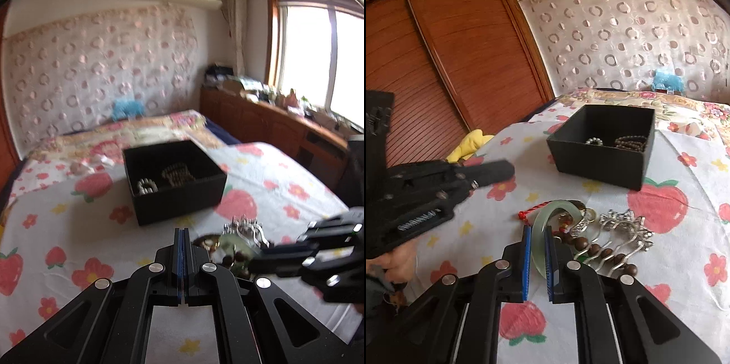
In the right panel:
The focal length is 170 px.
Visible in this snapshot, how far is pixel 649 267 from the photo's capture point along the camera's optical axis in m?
0.124

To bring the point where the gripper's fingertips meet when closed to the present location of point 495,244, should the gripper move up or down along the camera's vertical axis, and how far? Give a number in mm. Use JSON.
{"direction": "down", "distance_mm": 35}

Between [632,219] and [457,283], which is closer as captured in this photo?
[457,283]

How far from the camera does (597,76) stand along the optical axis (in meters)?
1.730

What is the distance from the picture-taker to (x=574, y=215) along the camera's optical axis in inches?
6.11

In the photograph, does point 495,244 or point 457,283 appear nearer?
point 457,283

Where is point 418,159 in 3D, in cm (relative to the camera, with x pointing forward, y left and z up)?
(67.5, 63.7, 12.1)

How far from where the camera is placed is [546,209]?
0.134 m

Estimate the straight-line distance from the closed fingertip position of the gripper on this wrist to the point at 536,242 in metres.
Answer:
0.013

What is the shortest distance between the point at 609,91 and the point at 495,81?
2.864 ft

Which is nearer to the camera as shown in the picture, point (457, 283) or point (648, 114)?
point (457, 283)

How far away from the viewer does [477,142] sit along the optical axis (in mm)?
619

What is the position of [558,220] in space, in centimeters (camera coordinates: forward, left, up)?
(16.0, -1.0, -3.6)

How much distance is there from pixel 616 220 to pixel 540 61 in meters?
2.305

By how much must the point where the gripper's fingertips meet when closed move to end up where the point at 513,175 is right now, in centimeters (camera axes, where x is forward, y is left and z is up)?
(2.7, 2.5, 4.8)

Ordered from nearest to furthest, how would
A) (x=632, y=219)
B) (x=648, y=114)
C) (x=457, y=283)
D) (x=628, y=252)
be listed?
1. (x=457, y=283)
2. (x=628, y=252)
3. (x=632, y=219)
4. (x=648, y=114)

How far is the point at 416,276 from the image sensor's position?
178 mm

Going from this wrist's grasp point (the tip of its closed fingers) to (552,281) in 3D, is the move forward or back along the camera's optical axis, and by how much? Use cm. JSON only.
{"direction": "back", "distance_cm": 5.7}

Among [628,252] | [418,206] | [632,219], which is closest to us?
[418,206]

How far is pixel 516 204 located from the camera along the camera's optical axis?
235 millimetres

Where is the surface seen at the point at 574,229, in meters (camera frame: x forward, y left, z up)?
(0.161, -0.026, -0.045)

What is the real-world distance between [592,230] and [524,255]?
0.107 m

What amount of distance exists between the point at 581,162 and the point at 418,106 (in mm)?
852

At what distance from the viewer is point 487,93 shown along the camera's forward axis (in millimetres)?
888

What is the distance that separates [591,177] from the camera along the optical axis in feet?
0.735

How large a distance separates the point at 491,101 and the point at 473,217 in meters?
0.907

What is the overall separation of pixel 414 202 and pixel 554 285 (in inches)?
3.79
